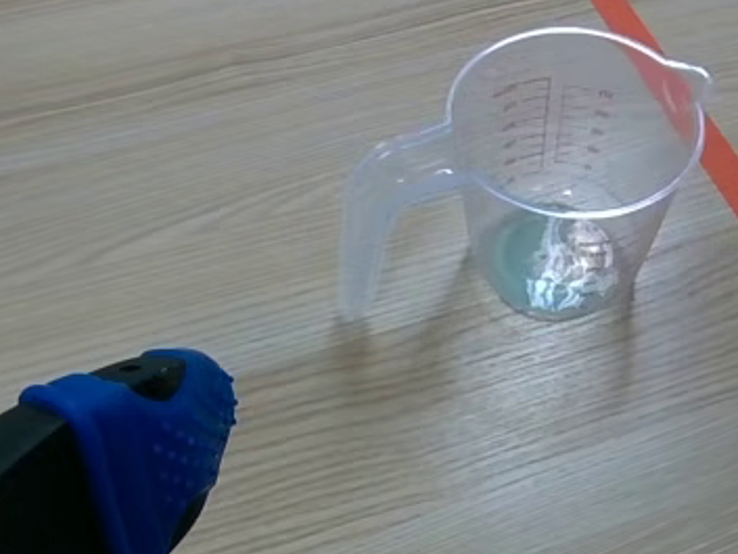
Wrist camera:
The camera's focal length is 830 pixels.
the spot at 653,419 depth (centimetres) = 31.5
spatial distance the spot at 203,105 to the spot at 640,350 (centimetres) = 24.2
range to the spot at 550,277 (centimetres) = 31.0
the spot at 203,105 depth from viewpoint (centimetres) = 42.6
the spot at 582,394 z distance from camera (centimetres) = 32.4
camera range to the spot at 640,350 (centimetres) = 33.3
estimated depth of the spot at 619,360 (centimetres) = 33.1
